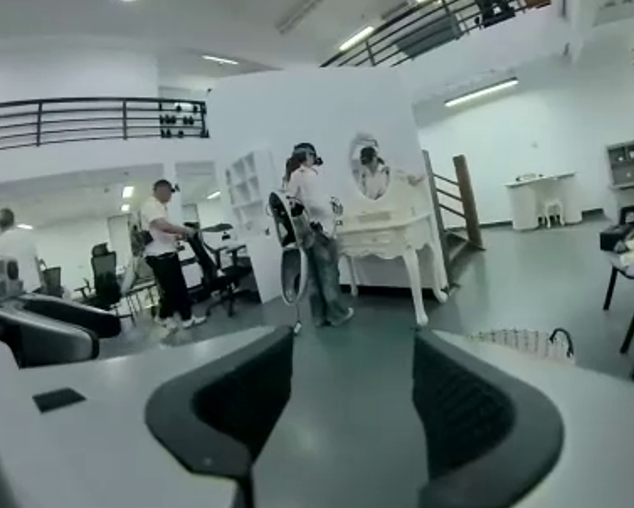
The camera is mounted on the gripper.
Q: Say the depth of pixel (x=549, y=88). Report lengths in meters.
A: 2.36 m
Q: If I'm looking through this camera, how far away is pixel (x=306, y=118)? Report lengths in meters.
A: 2.53 m
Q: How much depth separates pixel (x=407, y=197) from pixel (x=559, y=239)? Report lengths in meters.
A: 0.33 m
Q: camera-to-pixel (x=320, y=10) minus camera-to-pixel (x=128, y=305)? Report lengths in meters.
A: 1.18 m
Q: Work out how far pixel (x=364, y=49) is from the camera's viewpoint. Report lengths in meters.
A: 3.45 m
